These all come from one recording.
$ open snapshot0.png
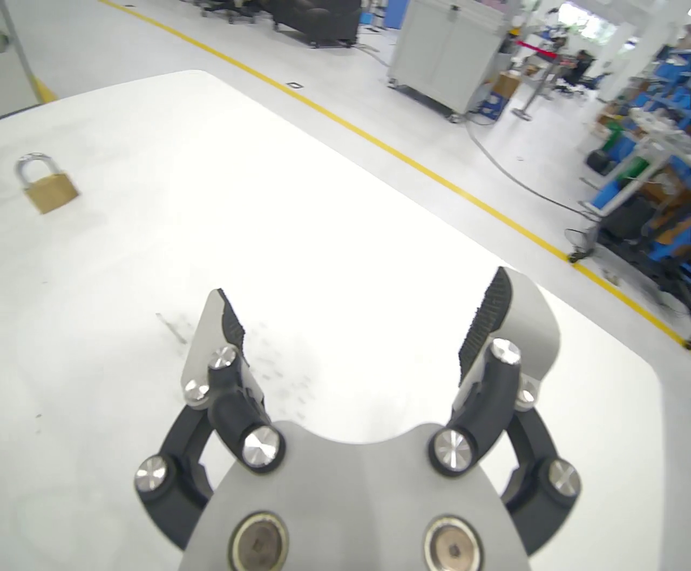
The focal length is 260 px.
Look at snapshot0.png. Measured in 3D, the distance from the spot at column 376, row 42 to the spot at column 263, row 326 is 5.36 metres.
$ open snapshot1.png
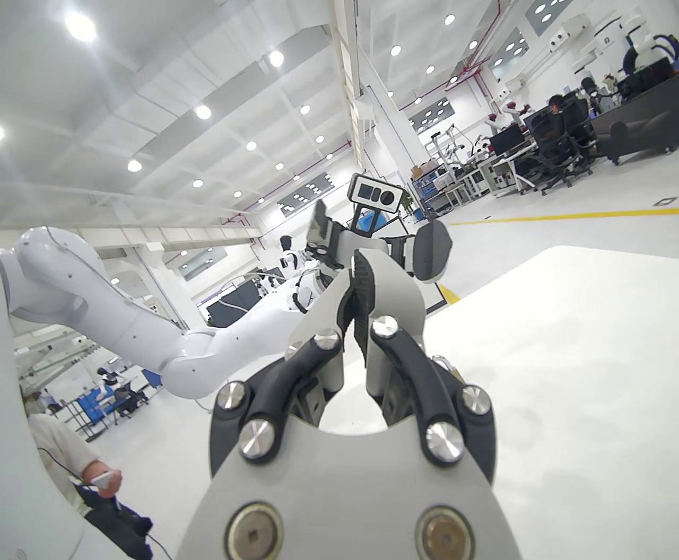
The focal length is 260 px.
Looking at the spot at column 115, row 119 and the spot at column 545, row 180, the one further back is the spot at column 545, row 180.
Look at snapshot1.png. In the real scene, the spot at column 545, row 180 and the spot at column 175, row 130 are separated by 5.52 metres, point to point.
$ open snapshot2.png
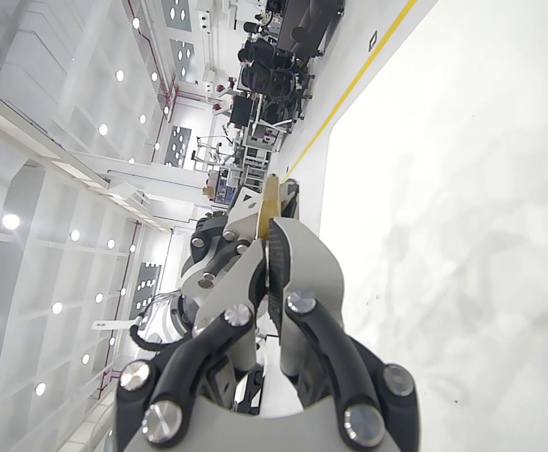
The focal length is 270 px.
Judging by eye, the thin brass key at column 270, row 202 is 0.15 metres from the camera.
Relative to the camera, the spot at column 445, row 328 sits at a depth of 0.23 metres.
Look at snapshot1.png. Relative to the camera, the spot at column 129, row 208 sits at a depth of 3.97 metres.
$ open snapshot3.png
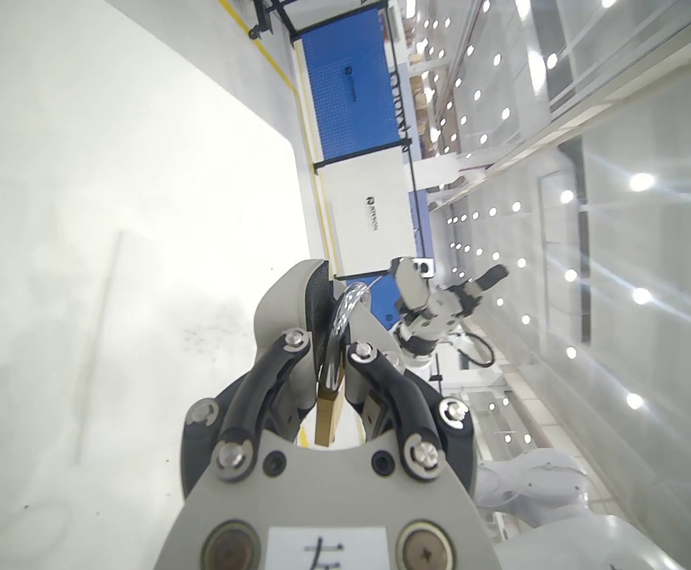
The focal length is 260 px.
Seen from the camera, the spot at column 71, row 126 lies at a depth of 0.19 metres.
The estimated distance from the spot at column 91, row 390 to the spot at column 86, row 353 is 0.03 metres.
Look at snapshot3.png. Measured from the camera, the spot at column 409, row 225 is 3.09 metres away.
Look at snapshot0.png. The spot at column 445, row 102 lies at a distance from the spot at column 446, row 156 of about 0.97 metres.
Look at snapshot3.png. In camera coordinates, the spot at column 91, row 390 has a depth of 0.20 metres.
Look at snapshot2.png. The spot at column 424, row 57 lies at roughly 0.33 metres from the camera.
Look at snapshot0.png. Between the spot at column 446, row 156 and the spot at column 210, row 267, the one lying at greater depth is the spot at column 446, row 156.
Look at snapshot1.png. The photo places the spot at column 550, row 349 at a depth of 0.31 metres.
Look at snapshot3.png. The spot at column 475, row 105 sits 5.08 metres from the camera.
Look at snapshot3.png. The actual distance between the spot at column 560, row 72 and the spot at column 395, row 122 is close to 2.88 metres.
